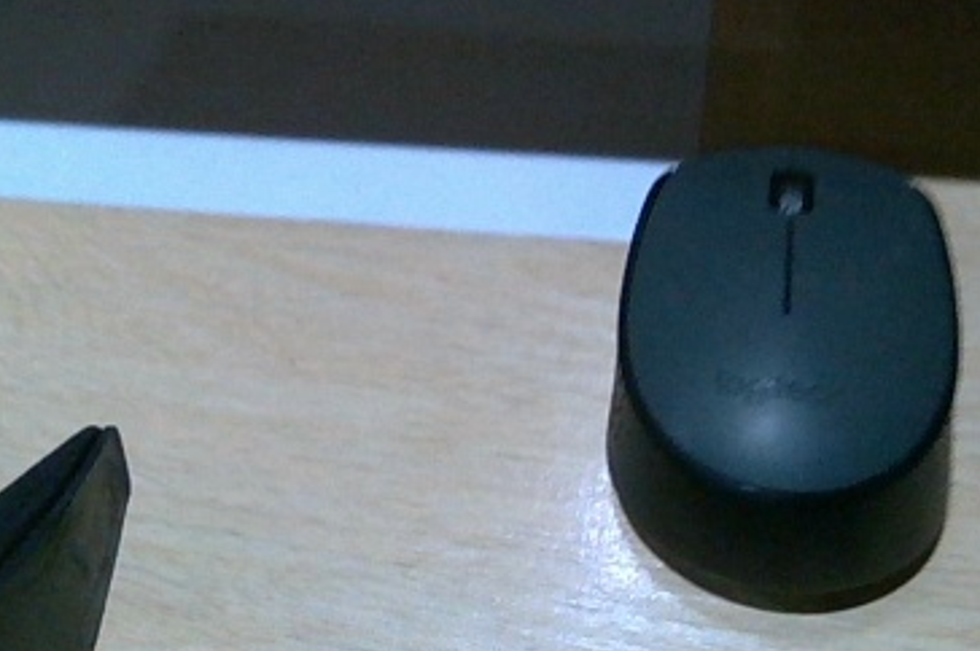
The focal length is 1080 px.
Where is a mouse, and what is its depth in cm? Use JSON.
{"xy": [790, 334], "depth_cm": 18.0}
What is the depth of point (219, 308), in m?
0.238
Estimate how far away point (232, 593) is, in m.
0.197
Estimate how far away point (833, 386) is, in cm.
17.3
